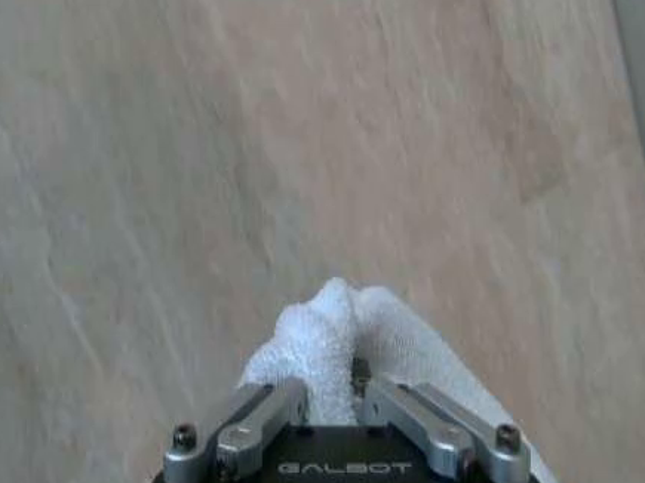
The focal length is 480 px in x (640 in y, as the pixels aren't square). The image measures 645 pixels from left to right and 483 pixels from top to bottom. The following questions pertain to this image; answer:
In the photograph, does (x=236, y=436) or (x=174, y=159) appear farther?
(x=174, y=159)

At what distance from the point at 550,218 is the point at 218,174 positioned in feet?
0.665

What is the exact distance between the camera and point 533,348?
0.312 meters

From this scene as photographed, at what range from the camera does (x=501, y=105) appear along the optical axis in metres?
0.287

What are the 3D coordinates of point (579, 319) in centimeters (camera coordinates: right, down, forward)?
(16.3, 3.7, 31.4)

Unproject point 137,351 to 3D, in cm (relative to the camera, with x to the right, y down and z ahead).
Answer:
(-10.9, 4.8, 27.9)

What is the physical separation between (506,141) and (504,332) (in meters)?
0.090

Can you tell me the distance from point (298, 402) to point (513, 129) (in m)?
0.196

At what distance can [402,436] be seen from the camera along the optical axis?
15.1 cm

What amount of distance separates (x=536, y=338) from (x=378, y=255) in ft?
0.365

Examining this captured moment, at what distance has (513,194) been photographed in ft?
0.971

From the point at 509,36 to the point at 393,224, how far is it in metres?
0.107

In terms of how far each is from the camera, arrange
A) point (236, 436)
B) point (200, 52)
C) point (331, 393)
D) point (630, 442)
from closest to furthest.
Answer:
point (236, 436)
point (331, 393)
point (200, 52)
point (630, 442)

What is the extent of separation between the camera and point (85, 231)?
0.871ft

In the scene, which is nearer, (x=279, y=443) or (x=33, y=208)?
(x=279, y=443)

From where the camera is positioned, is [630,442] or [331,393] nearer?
[331,393]

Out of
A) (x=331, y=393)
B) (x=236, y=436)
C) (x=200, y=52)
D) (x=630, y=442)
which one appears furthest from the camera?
(x=630, y=442)

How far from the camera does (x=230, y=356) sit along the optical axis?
287mm

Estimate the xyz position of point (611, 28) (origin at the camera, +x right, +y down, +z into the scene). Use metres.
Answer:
(0.173, -0.096, 0.289)

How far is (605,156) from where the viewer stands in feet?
0.985

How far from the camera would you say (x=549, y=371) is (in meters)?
0.316

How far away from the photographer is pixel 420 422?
0.146 metres

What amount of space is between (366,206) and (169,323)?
126 mm
